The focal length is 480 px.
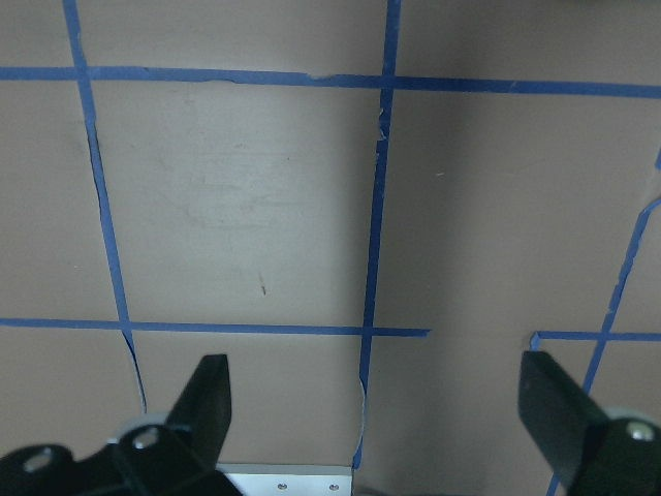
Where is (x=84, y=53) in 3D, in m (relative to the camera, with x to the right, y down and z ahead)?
(-0.195, -0.148, 0.368)

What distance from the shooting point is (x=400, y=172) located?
411mm

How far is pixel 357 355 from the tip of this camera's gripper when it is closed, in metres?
0.34

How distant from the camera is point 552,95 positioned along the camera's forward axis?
386 mm

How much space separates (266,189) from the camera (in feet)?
1.36

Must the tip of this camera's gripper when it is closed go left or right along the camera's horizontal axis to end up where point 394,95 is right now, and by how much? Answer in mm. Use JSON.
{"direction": "right", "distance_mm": 32}

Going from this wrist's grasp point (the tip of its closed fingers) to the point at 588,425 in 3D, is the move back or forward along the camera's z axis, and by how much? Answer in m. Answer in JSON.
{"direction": "back", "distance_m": 0.053}

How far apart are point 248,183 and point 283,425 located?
28.1 cm

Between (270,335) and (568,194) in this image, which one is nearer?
(568,194)

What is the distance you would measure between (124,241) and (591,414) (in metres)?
0.41

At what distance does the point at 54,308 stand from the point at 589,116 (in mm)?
514

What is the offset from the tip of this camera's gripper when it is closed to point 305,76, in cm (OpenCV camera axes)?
(-3.8, -17.1, 21.8)

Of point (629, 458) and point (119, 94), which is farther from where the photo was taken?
point (119, 94)

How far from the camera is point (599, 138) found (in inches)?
15.81

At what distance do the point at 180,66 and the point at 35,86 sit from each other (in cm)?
11.7

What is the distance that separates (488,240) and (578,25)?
185mm

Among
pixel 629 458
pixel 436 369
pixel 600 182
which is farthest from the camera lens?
pixel 436 369

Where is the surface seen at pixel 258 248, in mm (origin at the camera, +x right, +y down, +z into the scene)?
(-73, 2, 440)

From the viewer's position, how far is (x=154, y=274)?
0.45 m

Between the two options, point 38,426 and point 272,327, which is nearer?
point 272,327

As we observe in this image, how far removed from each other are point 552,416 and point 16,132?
44.0 centimetres

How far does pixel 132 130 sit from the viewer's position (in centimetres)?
39.3

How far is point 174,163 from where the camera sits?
0.41m

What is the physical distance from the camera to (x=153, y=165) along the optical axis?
406mm

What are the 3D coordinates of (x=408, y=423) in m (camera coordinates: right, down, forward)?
(0.077, 0.196, 0.536)

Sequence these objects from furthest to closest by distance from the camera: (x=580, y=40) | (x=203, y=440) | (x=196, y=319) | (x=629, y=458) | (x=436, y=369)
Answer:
(x=436, y=369), (x=196, y=319), (x=580, y=40), (x=203, y=440), (x=629, y=458)

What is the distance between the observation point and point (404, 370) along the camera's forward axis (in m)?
0.50
